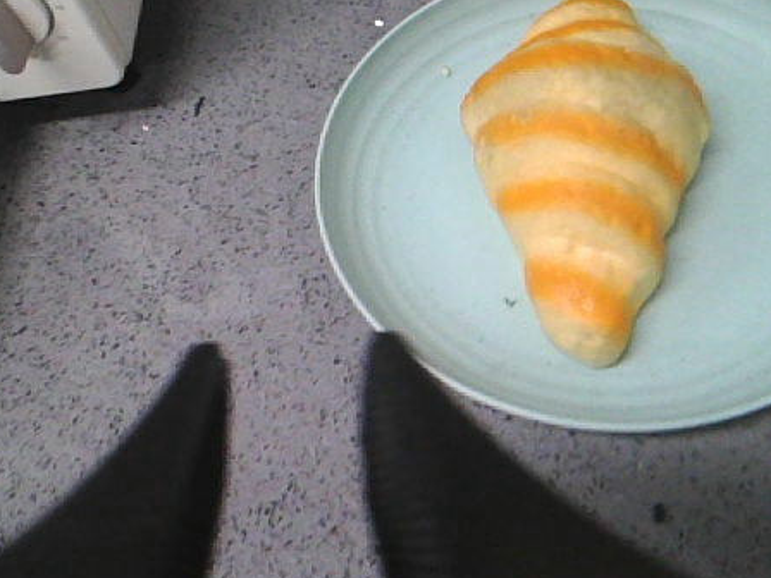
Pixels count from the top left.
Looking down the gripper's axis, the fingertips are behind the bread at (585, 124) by 6.8 in.
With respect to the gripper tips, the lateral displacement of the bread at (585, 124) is 3.9 in right.
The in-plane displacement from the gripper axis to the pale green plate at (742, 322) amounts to 5.8 in right and 2.9 in down.
